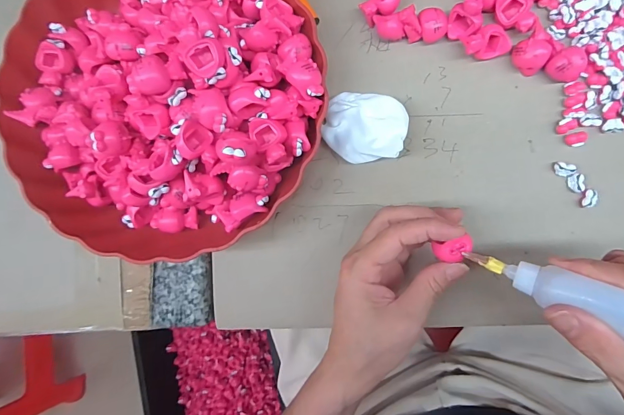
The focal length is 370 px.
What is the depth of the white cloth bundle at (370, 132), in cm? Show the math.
Opposite edges: (321, 128), (408, 127)
True span ≈ 6.9 cm
Span in pixels = sqrt((408 - 321)^2 + (128 - 127)^2) = 87 px
Depth = focal length * true span / span in pixels = 370 * 6.9 / 87 = 29.3 cm
